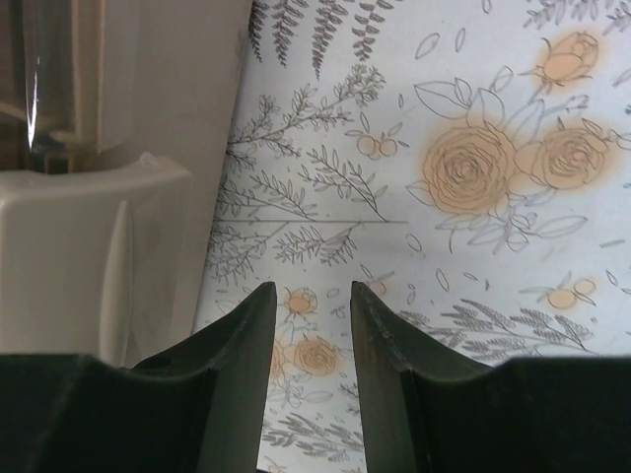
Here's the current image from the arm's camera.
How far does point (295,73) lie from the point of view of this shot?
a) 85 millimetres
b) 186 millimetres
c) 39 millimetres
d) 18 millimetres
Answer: b
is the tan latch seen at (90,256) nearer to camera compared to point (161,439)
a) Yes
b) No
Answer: b
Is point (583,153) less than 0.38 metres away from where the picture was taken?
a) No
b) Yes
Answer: b
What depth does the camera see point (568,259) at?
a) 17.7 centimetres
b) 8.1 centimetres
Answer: a
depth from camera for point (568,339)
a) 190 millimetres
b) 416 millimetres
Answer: a
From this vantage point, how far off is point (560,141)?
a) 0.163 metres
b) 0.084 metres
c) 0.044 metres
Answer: a
